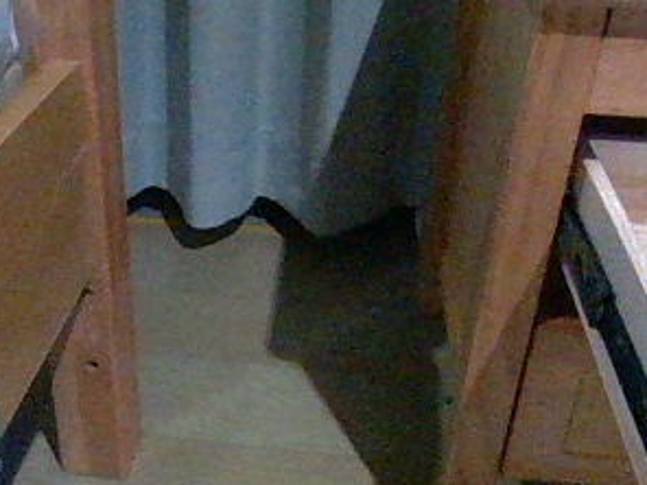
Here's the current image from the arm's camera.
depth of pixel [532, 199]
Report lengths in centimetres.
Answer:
Its depth is about 51.8 centimetres.
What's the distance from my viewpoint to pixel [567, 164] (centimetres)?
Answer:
I'd estimate 50.6 centimetres.
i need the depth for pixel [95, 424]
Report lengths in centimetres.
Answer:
71.0 centimetres from the camera.
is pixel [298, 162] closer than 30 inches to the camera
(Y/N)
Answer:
N
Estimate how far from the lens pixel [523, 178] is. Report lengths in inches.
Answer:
It's 20.1 inches away.
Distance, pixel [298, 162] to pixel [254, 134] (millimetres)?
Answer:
Best guess: 65 millimetres.
